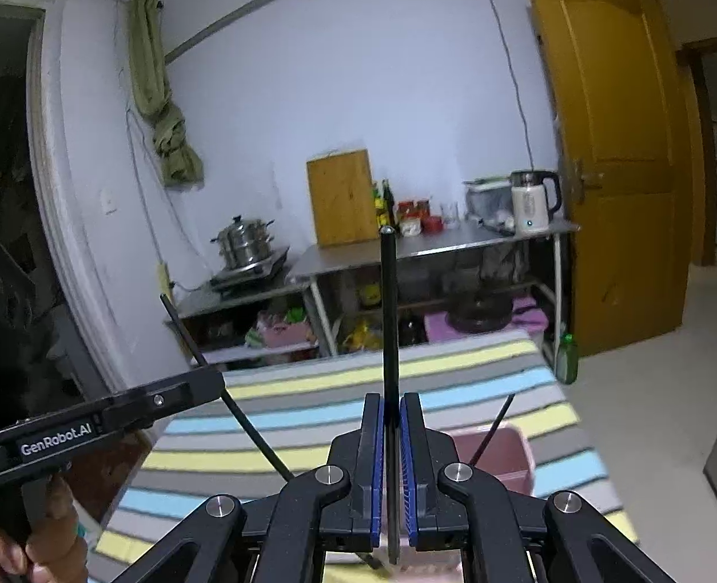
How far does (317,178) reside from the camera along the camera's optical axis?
1.674 metres

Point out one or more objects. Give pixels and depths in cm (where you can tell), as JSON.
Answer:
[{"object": "dark stick", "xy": [496, 424]}, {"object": "pink utensil holder", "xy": [510, 453], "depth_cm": 28.2}, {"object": "striped table", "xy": [287, 419], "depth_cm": 59.4}]

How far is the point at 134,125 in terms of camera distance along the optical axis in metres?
1.340

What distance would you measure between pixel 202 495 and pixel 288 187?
153.7 cm

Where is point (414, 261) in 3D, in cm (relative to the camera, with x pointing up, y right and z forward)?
(14.3, 26.5, 167.1)

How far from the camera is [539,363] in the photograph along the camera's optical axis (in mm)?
561

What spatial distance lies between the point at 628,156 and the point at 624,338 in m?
0.940

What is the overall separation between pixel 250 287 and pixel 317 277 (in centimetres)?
30.5

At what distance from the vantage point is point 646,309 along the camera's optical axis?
139.3cm

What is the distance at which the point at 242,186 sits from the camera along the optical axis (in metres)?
1.737

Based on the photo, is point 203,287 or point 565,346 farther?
point 203,287

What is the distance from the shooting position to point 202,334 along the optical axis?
164.7 cm

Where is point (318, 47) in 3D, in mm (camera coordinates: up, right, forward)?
(1225, -225, 1451)

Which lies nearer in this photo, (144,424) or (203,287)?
(144,424)

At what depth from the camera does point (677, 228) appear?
1.225 metres

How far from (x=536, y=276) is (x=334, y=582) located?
163.6 cm

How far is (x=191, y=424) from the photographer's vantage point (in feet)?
2.084

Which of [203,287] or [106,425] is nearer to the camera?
[106,425]
